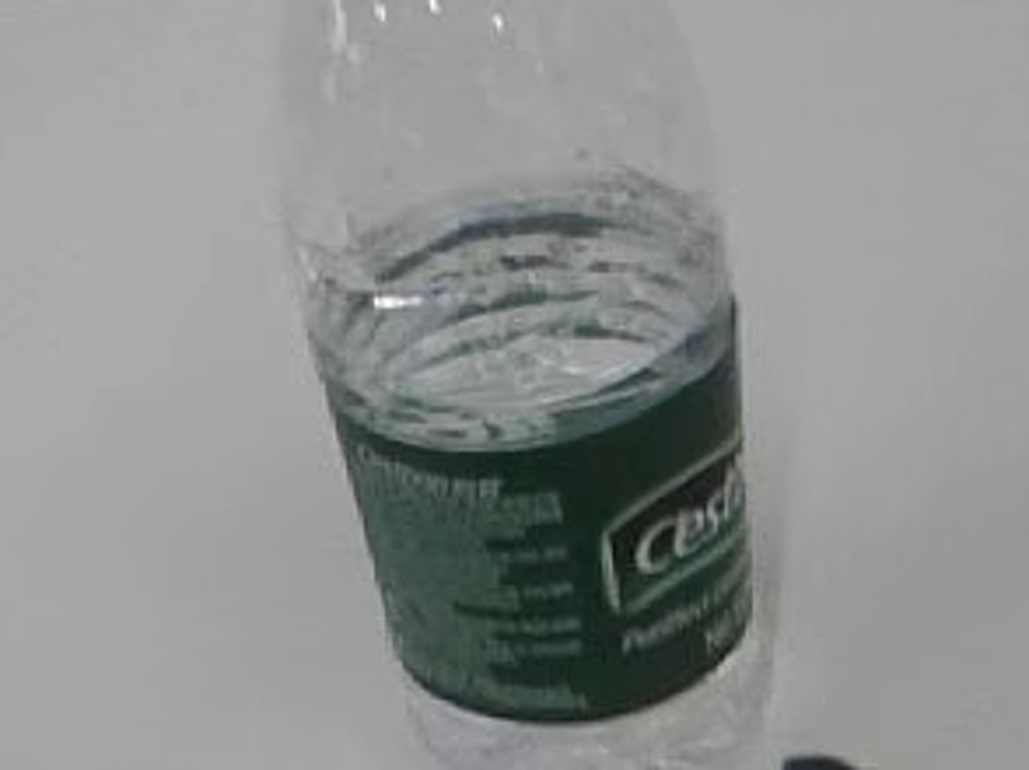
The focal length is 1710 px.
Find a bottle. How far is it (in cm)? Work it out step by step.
Pixel: (551, 386)
Endpoints: (299, 274), (714, 205)
Span in pixels = sqrt((714 - 299)^2 + (274 - 205)^2) = 421 px
Physical span: about 5.7 cm
Depth = focal length * physical span / span in pixels = 1710 * 5.7 / 421 = 23.2 cm
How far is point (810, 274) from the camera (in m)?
0.38
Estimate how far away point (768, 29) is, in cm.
47.0
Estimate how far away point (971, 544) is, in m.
0.30
